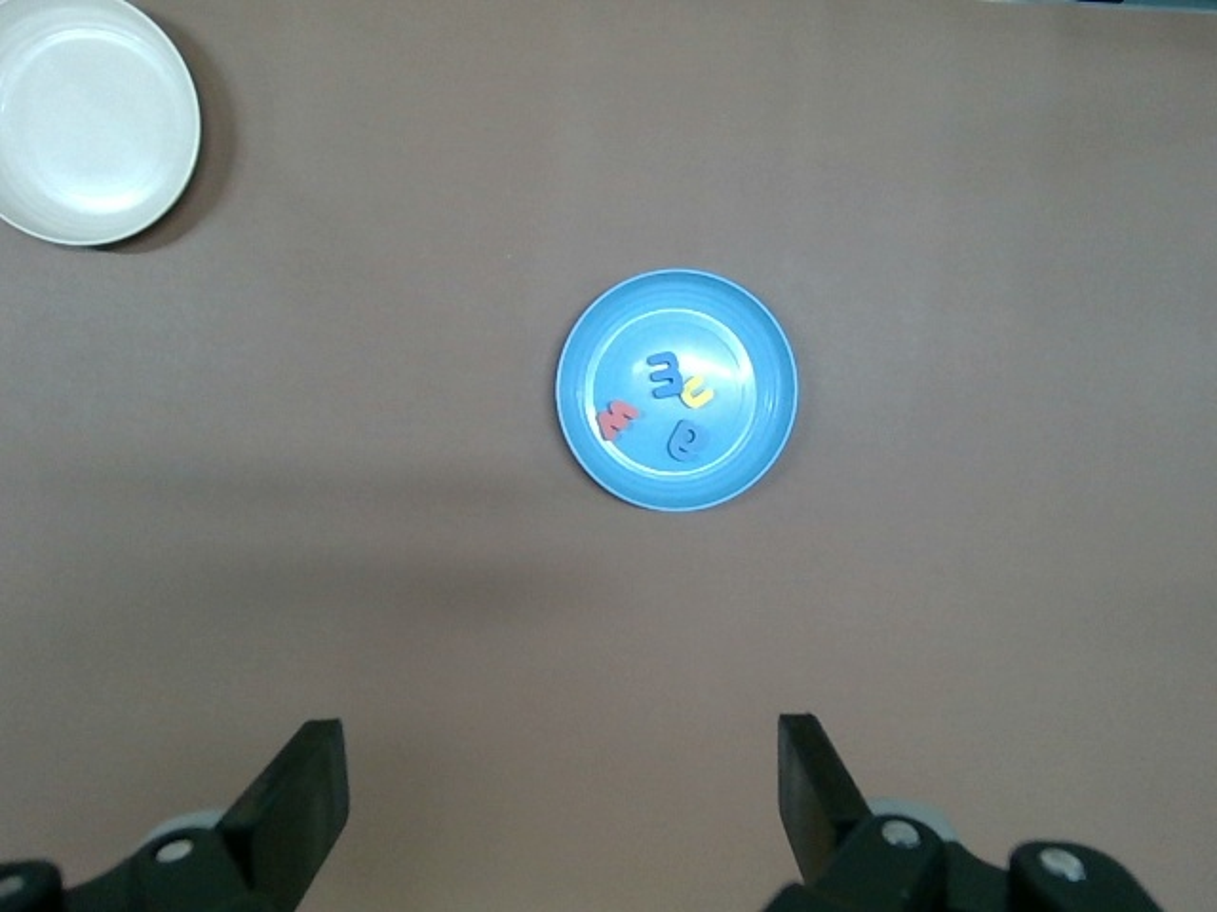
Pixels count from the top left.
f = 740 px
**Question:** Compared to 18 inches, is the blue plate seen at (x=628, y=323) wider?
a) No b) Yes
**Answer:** a

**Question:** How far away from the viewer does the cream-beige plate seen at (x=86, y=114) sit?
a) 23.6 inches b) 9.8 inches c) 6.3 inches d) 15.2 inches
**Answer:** a

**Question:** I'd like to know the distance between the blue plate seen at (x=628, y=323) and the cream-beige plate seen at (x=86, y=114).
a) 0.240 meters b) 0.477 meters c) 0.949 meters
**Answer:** b

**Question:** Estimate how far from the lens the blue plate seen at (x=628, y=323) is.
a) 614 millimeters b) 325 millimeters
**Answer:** a

